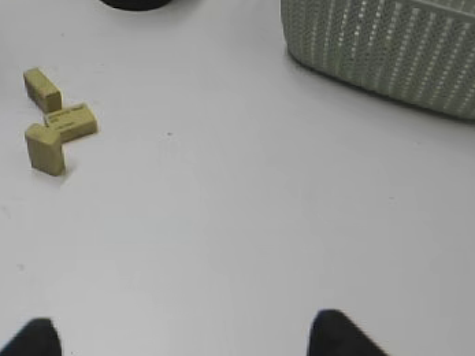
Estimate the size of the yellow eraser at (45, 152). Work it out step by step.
Physical span: about 3.4 cm
Edges: (40, 125), (50, 175)
Apparent span = sqrt((50 - 40)^2 + (175 - 125)^2) = 51 px
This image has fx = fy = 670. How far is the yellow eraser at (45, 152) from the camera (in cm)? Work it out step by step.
Depth = focal length * physical span / apparent span = 670 * 3.4 / 51 = 44.7 cm
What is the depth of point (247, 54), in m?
0.533
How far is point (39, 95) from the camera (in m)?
0.477
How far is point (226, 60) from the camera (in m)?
0.528
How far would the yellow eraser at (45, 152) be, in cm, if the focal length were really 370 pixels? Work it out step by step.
Depth = focal length * physical span / apparent span = 370 * 3.4 / 51 = 24.7 cm
